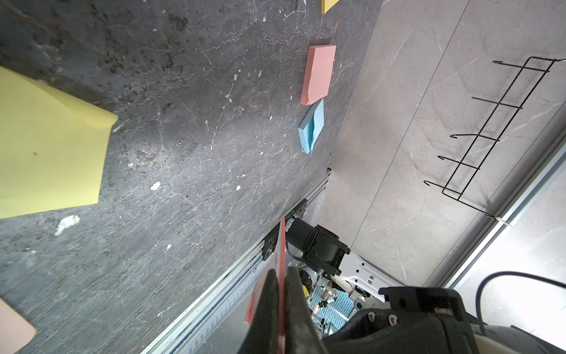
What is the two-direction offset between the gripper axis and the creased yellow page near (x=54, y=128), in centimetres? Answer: It's 11.1 centimetres to the left and 6.1 centimetres up.
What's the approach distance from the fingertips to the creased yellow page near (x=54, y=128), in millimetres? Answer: Looks like 31 millimetres.
